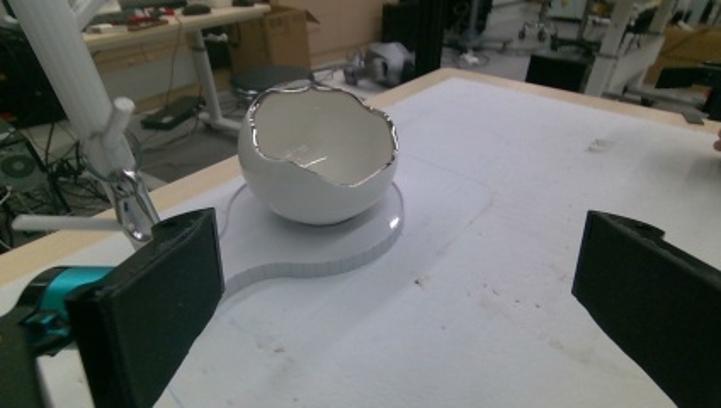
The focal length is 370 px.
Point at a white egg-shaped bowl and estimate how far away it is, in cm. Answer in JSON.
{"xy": [318, 140], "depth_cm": 36.3}
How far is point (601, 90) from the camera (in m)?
1.614
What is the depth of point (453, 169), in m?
0.437
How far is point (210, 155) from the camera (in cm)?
173.5
